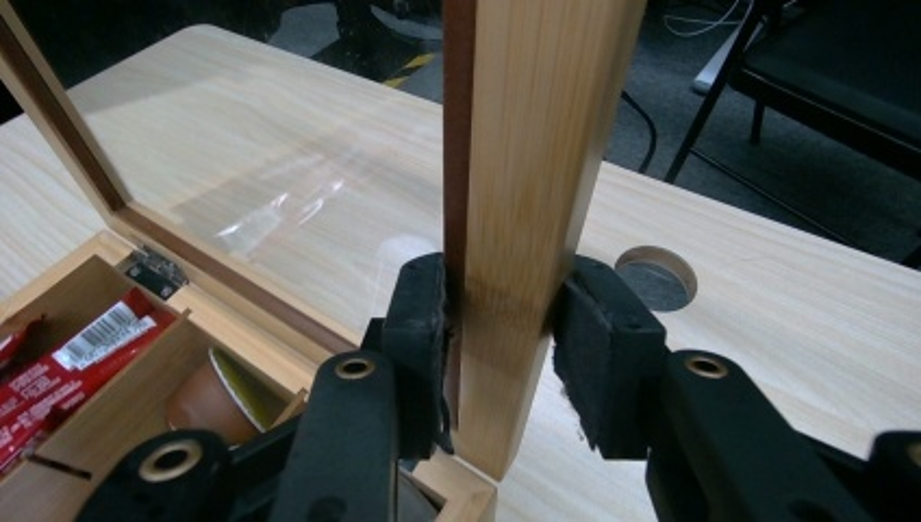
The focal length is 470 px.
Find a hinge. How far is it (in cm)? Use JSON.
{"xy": [155, 272], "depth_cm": 22.1}
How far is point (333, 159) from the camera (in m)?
0.37
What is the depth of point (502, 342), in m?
0.10
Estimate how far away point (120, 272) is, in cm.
22.5
